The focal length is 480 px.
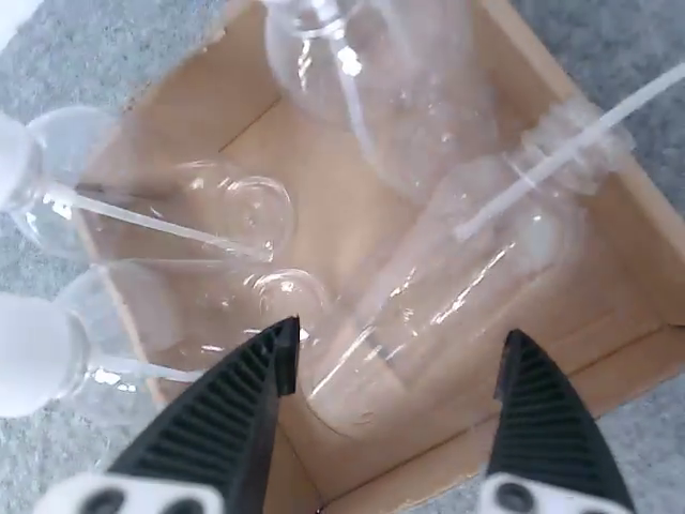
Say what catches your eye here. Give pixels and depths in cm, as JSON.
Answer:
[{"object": "tilted bottle", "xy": [460, 278], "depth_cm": 18.1}]

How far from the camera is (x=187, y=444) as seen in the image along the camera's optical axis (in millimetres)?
87

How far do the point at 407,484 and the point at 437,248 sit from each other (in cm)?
8.7

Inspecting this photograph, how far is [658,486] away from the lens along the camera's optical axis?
14.9cm

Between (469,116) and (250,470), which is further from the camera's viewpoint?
(469,116)

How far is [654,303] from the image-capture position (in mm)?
156

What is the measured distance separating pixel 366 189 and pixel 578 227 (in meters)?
0.084

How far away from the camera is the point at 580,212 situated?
162 millimetres

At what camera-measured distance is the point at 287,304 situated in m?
0.218

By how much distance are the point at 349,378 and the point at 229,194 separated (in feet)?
0.334

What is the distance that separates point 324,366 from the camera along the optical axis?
20.8 cm

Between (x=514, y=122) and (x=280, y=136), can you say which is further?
(x=280, y=136)

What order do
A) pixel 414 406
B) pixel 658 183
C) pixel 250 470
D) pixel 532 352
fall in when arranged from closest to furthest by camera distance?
pixel 250 470, pixel 532 352, pixel 658 183, pixel 414 406

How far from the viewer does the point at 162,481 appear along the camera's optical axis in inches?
3.07

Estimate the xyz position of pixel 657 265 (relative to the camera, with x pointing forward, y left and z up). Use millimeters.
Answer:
(129, -82, -2)

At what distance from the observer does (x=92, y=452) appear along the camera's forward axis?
27.6 cm

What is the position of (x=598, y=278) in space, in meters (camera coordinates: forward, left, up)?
(0.165, -0.084, -0.007)

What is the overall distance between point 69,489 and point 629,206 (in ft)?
0.435
